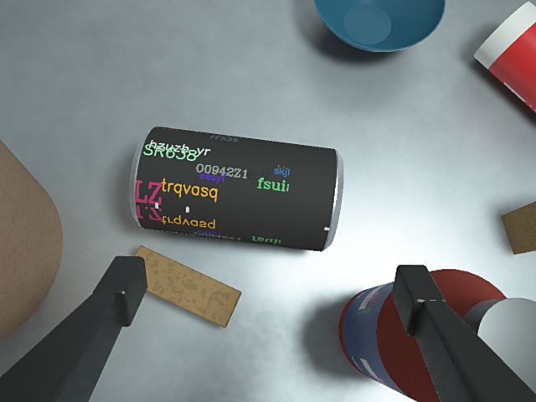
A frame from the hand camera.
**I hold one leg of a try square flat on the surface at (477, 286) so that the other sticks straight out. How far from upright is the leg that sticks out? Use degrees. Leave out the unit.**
61

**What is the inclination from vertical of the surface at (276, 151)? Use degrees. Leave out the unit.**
57

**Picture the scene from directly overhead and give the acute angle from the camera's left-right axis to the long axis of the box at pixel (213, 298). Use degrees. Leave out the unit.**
24

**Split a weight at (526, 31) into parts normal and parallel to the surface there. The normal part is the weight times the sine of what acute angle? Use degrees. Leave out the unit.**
66

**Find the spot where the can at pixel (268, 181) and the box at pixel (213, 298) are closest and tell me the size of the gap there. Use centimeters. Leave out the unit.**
1

